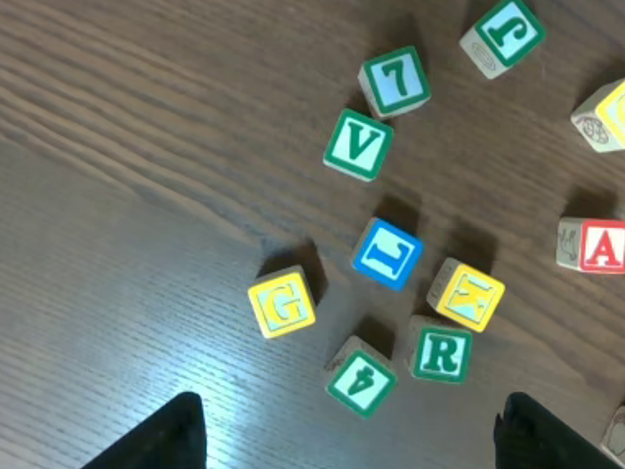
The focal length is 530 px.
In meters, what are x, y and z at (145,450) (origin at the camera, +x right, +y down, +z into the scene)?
(-0.022, 0.029, 0.072)

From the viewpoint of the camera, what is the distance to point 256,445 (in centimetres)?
33.0

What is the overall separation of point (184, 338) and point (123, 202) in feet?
0.289

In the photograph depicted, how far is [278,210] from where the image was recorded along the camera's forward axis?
318 millimetres

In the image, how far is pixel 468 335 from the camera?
0.959 feet

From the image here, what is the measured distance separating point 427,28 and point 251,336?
21.1 centimetres

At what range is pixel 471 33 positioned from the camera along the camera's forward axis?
288 mm

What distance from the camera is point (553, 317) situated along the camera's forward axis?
0.322 meters

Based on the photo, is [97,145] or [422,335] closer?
[422,335]

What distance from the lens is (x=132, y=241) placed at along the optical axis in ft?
1.052

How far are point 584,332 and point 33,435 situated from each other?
1.128 ft

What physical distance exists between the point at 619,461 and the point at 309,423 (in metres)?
0.190

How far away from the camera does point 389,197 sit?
0.317m

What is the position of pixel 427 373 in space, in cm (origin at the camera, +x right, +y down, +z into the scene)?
(6.4, 7.7, 29.4)

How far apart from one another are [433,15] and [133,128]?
187 mm

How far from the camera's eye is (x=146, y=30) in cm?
31.1

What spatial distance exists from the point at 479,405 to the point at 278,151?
200 millimetres

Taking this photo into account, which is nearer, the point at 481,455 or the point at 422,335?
the point at 422,335

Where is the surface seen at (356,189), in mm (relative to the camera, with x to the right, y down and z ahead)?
(27, -27, 317)

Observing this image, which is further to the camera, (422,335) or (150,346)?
(150,346)

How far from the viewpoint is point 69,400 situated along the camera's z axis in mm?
329
